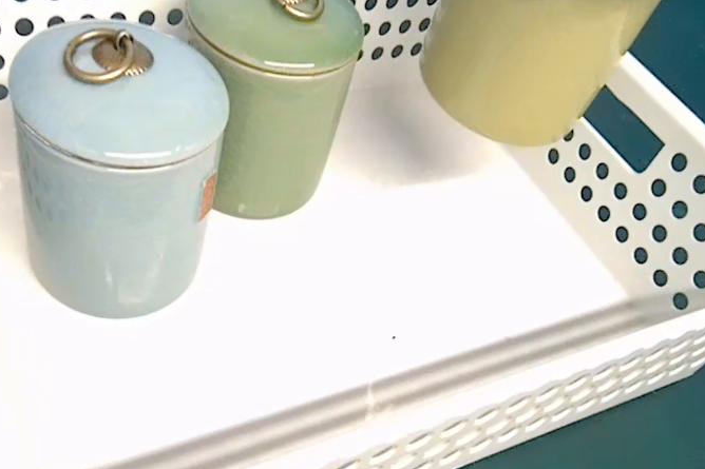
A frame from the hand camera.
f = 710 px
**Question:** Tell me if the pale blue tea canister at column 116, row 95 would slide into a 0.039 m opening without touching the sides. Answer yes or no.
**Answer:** no

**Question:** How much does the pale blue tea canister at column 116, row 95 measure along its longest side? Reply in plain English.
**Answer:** Best guess, 0.106 m.

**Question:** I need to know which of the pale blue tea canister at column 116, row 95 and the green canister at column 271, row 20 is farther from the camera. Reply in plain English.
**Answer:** That's the green canister.

